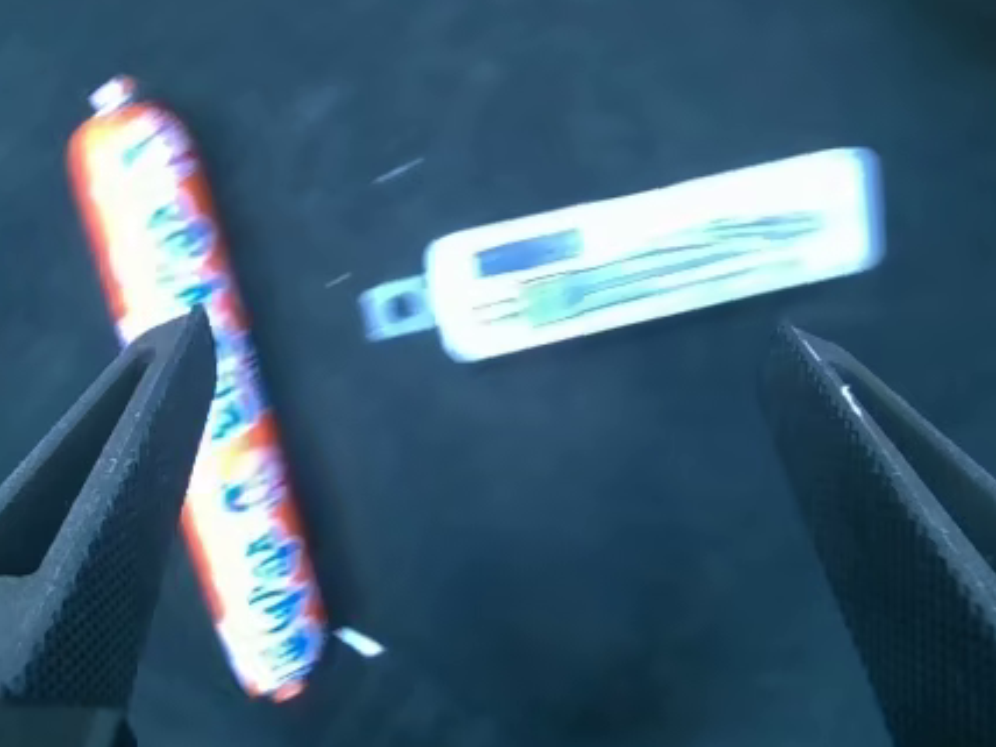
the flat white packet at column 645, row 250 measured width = 3.7 cm
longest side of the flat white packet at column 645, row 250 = 14.1 cm
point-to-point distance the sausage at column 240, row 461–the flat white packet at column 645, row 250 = 12.8 cm
